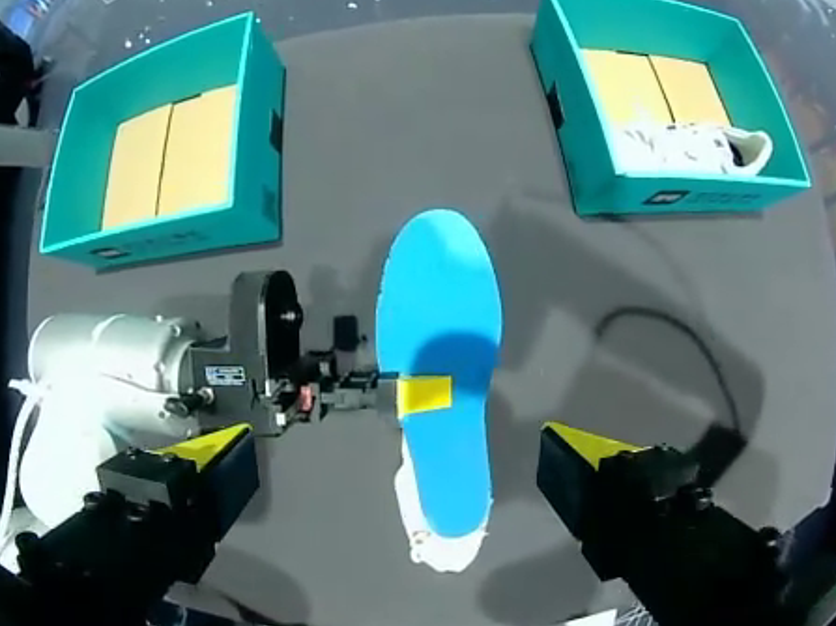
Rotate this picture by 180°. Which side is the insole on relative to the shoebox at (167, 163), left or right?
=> Left.
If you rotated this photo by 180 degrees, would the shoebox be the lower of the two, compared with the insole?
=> Yes.
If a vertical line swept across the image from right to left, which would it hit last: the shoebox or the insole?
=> The shoebox.
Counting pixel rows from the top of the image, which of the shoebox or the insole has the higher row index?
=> The insole.
